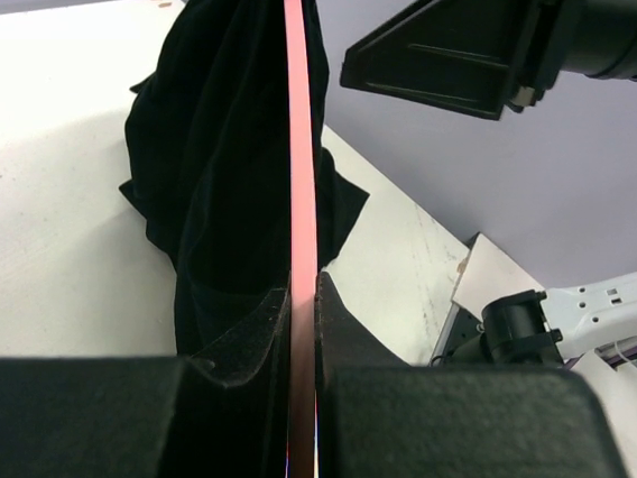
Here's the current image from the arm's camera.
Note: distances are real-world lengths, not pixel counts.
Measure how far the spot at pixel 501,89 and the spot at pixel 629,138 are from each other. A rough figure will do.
0.53 m.
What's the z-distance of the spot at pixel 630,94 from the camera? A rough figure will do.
0.57 m.
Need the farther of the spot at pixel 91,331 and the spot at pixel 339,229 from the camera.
The spot at pixel 339,229.
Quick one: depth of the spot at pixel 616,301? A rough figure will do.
0.41 m.
